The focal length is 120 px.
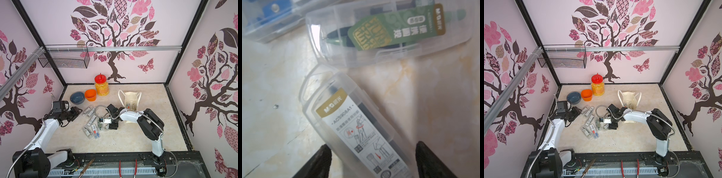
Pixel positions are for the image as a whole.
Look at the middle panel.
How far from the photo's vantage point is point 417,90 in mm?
104

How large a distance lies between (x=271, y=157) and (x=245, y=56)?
0.08 m

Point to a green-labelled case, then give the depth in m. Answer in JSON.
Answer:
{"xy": [391, 29], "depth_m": 0.085}

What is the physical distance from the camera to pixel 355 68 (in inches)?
4.11

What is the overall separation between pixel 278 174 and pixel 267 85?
2.97 inches

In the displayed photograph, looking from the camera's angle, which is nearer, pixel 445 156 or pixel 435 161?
pixel 435 161

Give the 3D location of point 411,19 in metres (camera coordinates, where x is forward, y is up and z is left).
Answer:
(0.086, 0.051, -0.039)

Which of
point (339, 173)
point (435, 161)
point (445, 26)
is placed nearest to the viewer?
point (435, 161)

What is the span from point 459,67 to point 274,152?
0.603 ft

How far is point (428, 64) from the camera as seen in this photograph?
10.2 centimetres

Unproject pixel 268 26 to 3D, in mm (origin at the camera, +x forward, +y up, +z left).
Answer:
(100, 46, 73)

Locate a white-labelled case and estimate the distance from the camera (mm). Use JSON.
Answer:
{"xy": [355, 127], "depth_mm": 84}

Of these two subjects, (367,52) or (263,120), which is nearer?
(367,52)

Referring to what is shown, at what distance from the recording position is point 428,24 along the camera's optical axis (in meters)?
0.09

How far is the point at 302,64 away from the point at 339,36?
4.0cm

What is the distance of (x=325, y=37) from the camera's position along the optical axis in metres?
0.10

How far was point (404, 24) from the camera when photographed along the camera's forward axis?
0.279ft

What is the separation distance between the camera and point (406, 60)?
10.2 centimetres

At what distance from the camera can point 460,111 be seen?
0.343ft
